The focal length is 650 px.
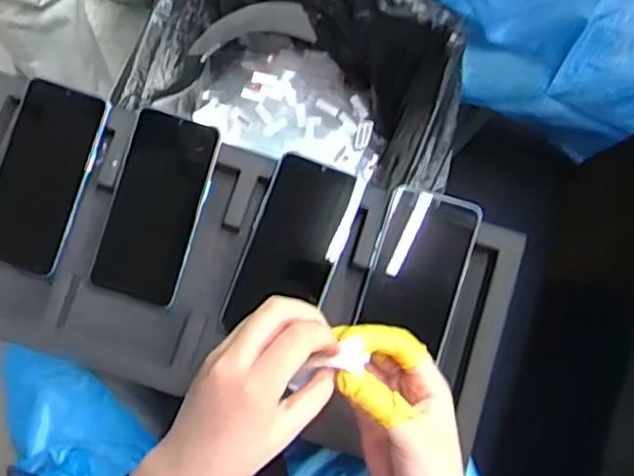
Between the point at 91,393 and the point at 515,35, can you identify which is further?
the point at 515,35

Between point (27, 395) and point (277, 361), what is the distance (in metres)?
0.399

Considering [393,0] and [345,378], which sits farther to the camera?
[393,0]

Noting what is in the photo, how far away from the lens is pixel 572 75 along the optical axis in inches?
29.61

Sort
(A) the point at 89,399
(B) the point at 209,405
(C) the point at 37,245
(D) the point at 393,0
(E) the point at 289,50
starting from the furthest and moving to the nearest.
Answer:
(E) the point at 289,50 → (D) the point at 393,0 → (A) the point at 89,399 → (C) the point at 37,245 → (B) the point at 209,405

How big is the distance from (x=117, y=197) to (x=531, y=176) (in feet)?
3.124

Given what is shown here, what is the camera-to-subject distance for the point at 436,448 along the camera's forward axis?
0.399m

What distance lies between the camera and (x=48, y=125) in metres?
0.551

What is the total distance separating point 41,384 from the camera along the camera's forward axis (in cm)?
62.3

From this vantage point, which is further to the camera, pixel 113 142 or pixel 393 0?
pixel 393 0

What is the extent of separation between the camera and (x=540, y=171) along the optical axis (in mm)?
1291

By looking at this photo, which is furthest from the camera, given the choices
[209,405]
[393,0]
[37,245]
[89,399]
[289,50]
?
[289,50]

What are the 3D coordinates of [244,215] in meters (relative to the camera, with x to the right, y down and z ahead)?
(-0.064, -0.020, 0.570)

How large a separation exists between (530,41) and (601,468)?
0.746m

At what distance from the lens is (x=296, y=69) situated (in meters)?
0.839

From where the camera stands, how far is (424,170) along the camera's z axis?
0.658 meters

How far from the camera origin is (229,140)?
0.832 m

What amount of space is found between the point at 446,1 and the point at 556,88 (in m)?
0.165

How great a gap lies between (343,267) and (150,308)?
0.170 m

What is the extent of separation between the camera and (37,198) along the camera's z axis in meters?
0.547

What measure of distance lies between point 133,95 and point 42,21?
15.38 inches

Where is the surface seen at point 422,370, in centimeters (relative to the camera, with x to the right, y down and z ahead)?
(6.5, 8.3, 41.3)

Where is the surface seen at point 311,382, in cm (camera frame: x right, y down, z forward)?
(-0.4, 8.7, 39.3)
